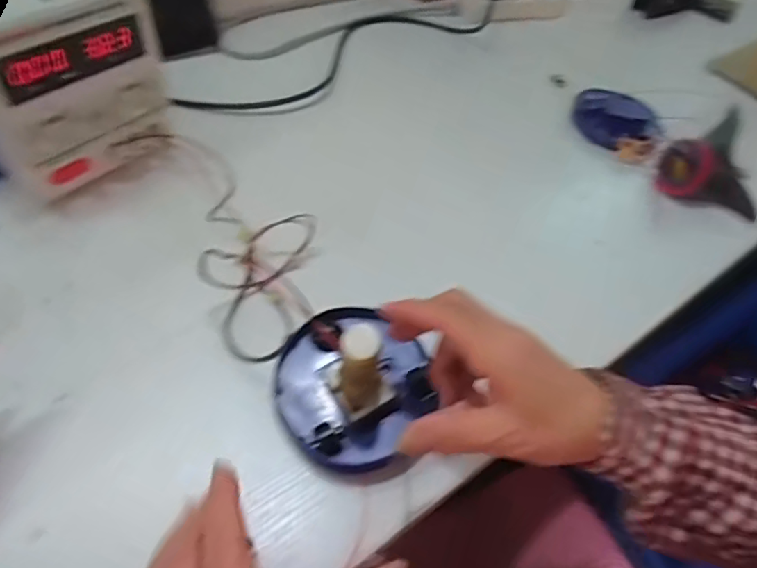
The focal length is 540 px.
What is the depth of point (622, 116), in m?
0.639
